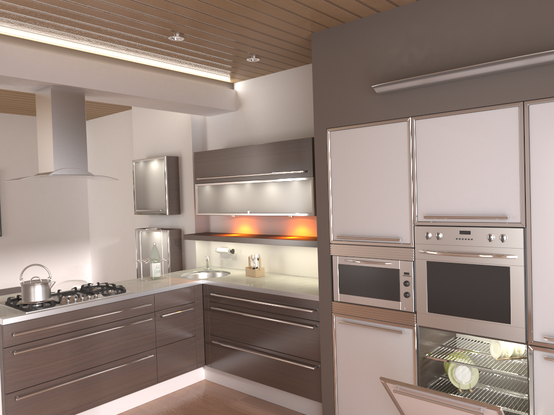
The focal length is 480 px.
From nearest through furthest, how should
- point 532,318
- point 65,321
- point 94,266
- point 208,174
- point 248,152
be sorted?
point 532,318, point 65,321, point 248,152, point 208,174, point 94,266

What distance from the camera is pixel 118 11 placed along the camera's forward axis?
108 inches

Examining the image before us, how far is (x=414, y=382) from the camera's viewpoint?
285 centimetres

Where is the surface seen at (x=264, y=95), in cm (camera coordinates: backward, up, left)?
(-434, 101, 11)

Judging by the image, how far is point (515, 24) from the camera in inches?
94.8

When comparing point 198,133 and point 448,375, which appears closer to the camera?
point 448,375

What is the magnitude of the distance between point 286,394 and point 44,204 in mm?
4167

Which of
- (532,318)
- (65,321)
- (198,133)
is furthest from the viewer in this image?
(198,133)

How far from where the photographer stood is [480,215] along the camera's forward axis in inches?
99.9

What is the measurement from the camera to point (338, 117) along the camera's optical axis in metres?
3.12

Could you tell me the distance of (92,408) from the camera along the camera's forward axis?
347 centimetres

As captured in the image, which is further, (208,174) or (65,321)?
(208,174)

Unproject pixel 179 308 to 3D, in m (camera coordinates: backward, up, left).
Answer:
(-3.96, -0.84, 0.81)

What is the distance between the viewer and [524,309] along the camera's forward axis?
7.97 ft

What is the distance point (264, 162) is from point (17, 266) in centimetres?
376

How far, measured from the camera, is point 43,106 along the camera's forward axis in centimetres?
342

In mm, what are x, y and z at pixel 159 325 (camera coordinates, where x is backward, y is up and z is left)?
(-3817, -936, 932)

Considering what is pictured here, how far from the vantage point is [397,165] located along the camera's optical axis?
9.41ft

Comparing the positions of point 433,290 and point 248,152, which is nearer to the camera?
point 433,290

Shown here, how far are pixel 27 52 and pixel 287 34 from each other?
171 cm

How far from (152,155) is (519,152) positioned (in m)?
3.84

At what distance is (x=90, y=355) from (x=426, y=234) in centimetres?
243

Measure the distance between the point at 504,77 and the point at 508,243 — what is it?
2.79 ft
